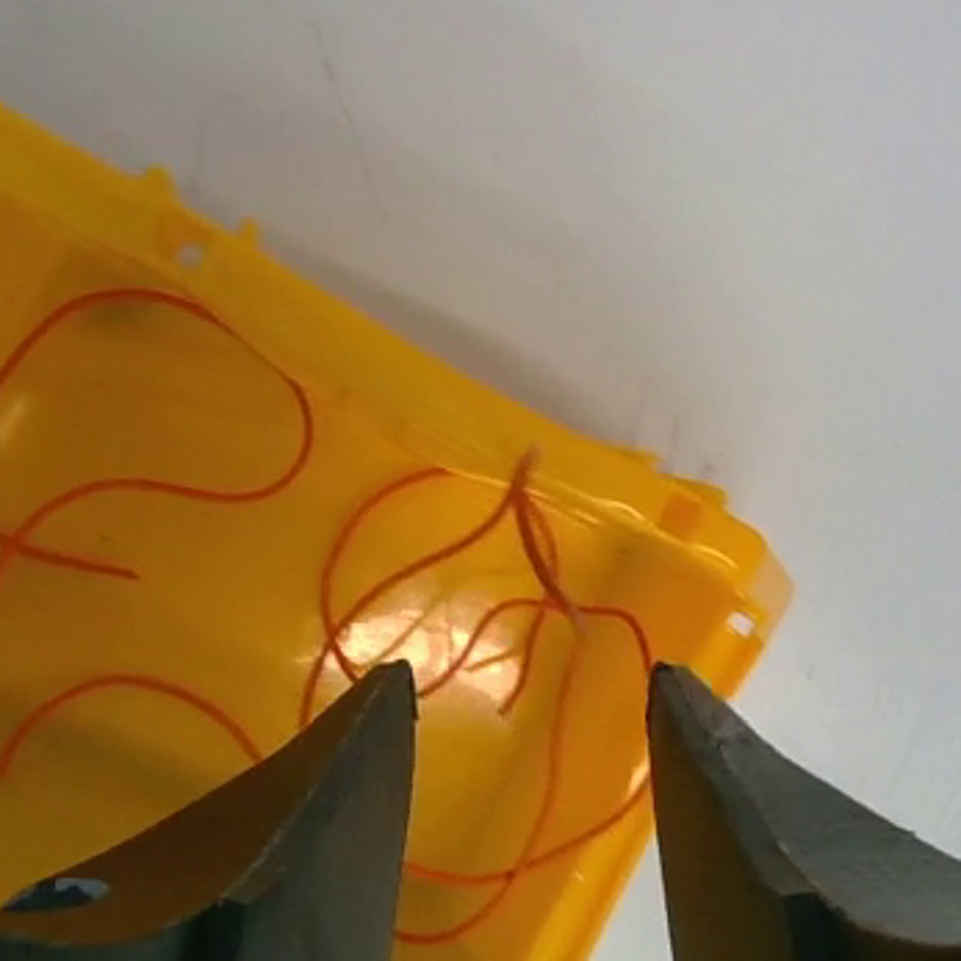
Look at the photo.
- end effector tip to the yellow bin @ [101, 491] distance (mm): 121
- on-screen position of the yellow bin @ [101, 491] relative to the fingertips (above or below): above
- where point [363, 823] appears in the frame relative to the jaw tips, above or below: below
